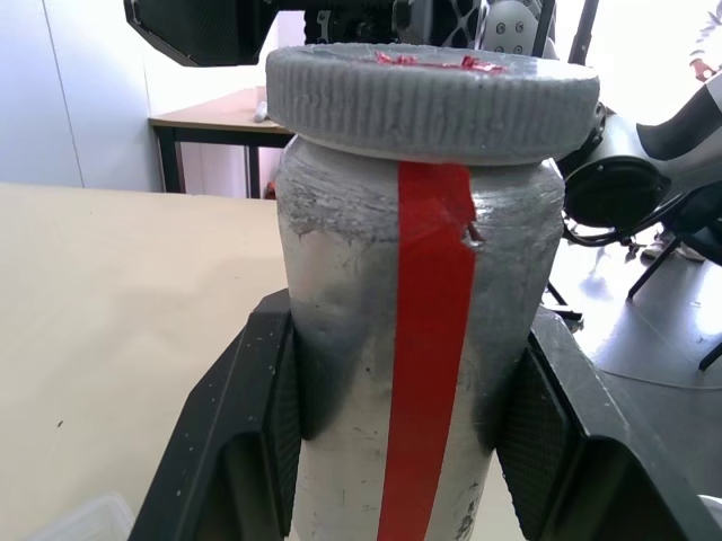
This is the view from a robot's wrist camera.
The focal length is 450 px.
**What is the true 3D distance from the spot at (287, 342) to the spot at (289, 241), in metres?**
~0.017 m

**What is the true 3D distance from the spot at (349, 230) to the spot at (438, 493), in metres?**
~0.051 m

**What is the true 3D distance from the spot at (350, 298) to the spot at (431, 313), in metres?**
~0.011 m

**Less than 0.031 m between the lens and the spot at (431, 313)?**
nope

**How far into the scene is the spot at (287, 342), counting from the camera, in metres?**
~0.073 m

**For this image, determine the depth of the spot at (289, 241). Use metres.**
~0.067 m

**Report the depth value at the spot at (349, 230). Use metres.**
~0.059 m

